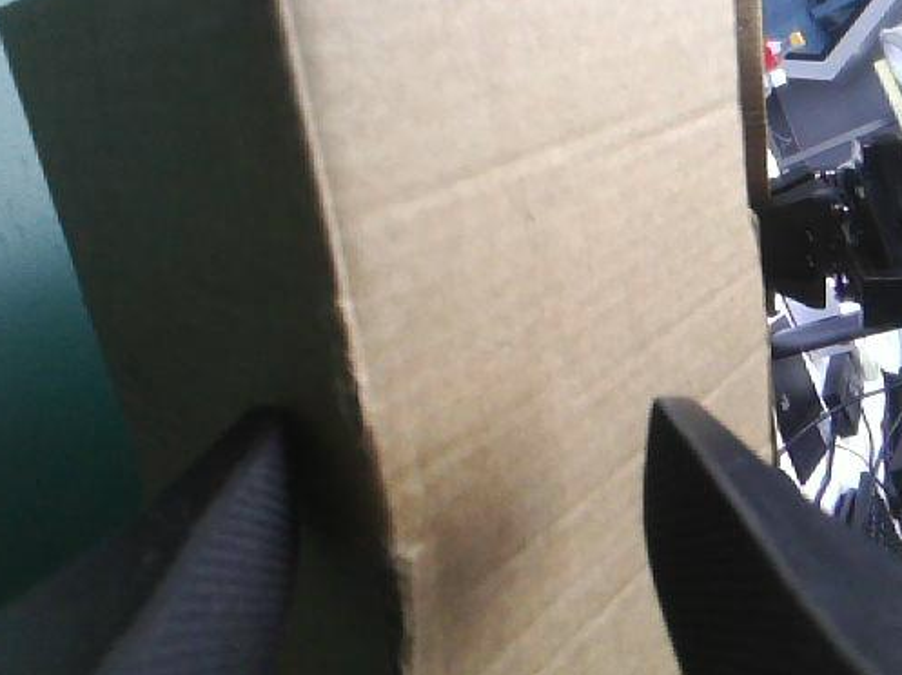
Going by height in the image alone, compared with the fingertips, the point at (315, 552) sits lower.
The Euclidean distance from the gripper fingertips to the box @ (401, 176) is 4 cm.
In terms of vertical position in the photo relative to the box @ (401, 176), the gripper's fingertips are further down.
